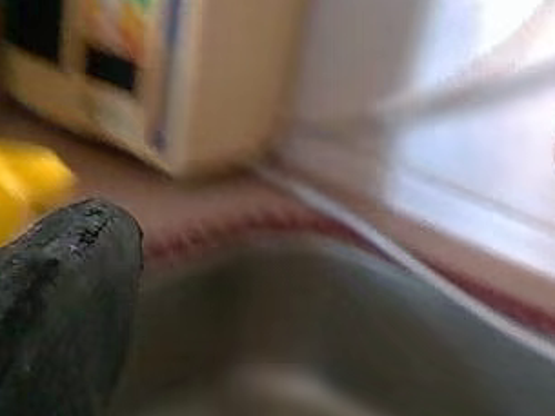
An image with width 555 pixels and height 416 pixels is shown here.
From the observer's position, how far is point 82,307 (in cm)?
7.9

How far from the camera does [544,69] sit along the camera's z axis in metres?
0.545

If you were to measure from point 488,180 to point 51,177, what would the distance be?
343mm

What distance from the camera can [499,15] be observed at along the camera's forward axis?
56.0cm

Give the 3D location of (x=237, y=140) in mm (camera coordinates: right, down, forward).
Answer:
(-35, -57, 617)

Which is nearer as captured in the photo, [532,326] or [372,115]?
[532,326]

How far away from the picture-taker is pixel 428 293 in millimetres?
532

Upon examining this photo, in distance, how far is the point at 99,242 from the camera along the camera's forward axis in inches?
3.37

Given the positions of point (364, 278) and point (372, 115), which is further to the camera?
point (372, 115)

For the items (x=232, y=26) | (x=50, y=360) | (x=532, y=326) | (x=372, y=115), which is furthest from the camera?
(x=372, y=115)

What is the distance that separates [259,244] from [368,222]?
9.9 cm

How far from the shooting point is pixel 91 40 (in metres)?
0.583

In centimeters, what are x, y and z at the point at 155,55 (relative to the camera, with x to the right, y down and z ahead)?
(-9.3, -11.5, 55.0)

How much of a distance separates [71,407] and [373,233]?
50.4 cm

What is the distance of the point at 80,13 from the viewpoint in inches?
22.97

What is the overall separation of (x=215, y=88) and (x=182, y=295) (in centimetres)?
16.4

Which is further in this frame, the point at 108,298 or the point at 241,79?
the point at 241,79

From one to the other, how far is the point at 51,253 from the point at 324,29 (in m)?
0.603

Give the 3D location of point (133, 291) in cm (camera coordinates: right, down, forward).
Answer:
(-1.9, 1.1, 9.8)

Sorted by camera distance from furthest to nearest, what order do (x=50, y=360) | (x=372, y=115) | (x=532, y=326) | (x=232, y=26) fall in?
(x=372, y=115) > (x=232, y=26) > (x=532, y=326) > (x=50, y=360)

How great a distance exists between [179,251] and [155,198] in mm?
70

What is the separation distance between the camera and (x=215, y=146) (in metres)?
0.594

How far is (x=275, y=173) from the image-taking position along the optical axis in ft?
2.111
